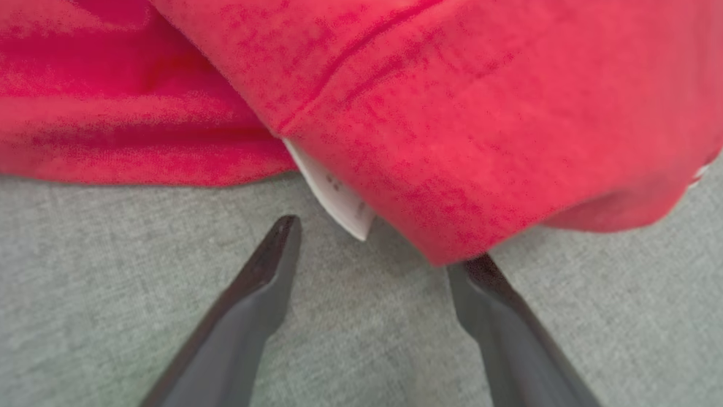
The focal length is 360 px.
Question: Where along the depth axis is the spot at pixel (357, 167), counting from the camera? I need it in centimetres.
Answer: 7.7

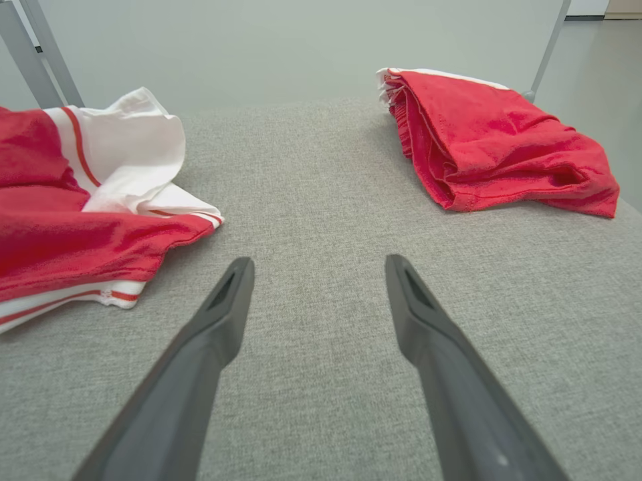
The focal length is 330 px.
Question: Where along the depth axis is the spot at pixel (380, 43), counting from the camera? I need it in centimetres.
Answer: 64.5

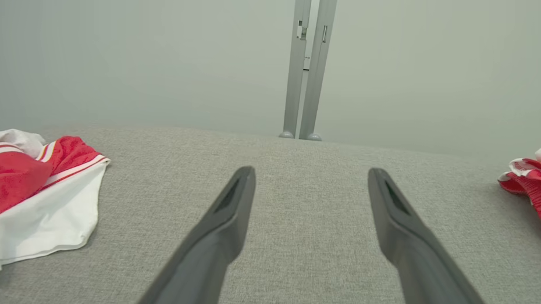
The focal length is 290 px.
Question: Where along the depth axis is the spot at pixel (349, 140), counting from the camera? I need it in centimetres.
Answer: 74.1

